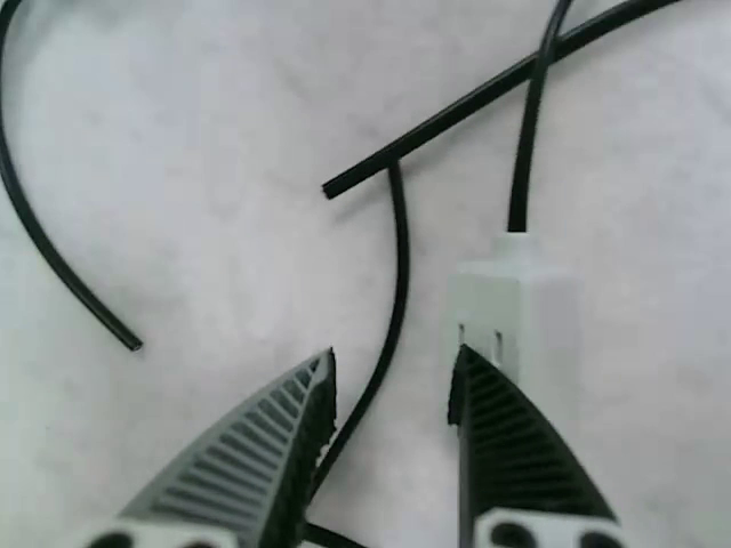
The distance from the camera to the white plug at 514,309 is 13 centimeters.
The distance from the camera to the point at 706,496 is 14 centimeters.
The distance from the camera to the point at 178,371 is 16 centimeters.
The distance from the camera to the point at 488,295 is 13 centimeters.
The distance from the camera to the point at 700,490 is 14 centimeters.
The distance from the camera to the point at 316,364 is 12 centimeters.
